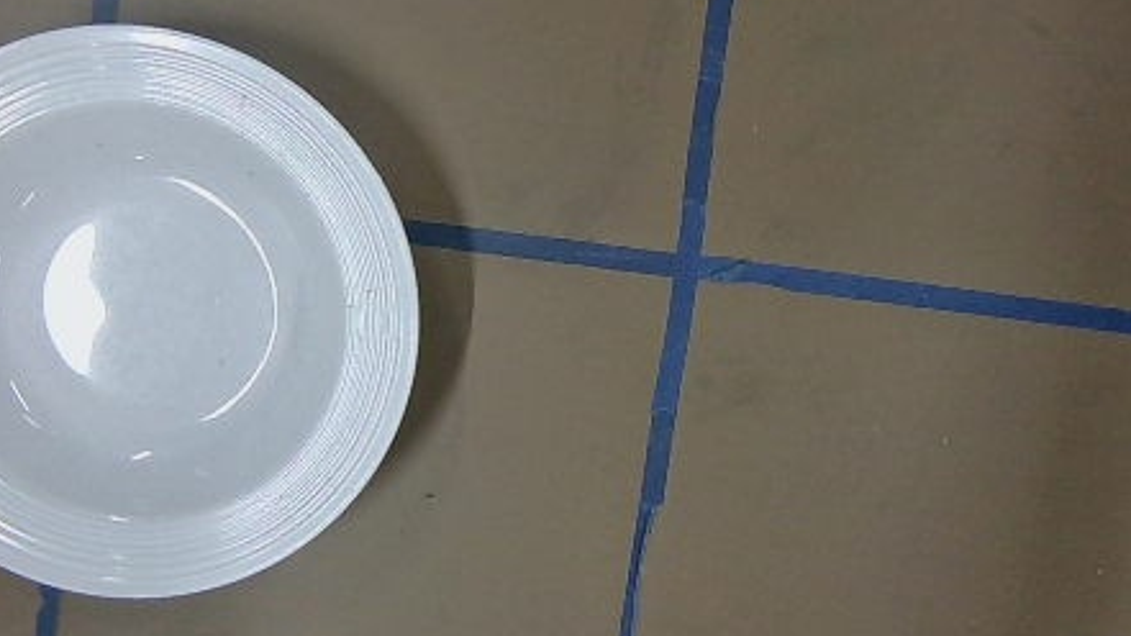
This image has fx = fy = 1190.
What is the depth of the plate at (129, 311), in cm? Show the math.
Real span ≈ 22.4 cm
Opposite edges: (126, 26), (126, 598)
Span in the image = 598 − 26 = 572 px
Depth = focal length × real span ÷ span in the image = 1190 × 22.4 ÷ 572 = 46.6 cm
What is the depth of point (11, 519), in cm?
46.9
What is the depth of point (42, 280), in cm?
47.6
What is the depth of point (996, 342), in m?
0.498
